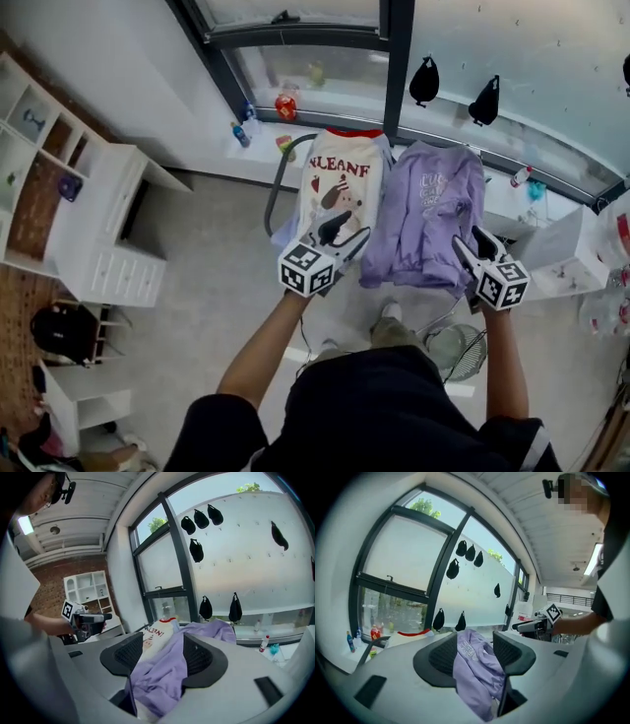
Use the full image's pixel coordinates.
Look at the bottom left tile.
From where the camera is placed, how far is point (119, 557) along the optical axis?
1.102 metres

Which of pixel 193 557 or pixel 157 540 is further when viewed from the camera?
pixel 157 540

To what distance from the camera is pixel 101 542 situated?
132.6 cm

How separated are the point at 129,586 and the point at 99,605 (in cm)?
105.3

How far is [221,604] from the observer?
0.641m

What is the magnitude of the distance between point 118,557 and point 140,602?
3.071 feet

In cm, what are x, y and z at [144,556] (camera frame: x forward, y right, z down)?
(116.2, -30.2, -70.8)

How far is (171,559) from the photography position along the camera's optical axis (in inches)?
33.27

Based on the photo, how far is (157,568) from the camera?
104.1 cm

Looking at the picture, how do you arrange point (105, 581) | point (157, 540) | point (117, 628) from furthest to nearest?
point (117, 628) → point (105, 581) → point (157, 540)

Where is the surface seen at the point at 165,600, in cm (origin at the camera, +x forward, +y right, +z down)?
(114.5, 7.0, 3.9)

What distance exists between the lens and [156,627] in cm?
61.4

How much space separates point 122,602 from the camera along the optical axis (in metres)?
1.537

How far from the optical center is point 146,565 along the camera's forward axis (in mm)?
1185

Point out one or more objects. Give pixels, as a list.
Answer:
- sweatshirt (162, 679)

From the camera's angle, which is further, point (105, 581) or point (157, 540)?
point (105, 581)

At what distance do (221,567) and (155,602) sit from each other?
109.7 centimetres

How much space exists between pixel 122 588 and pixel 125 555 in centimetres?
62.1
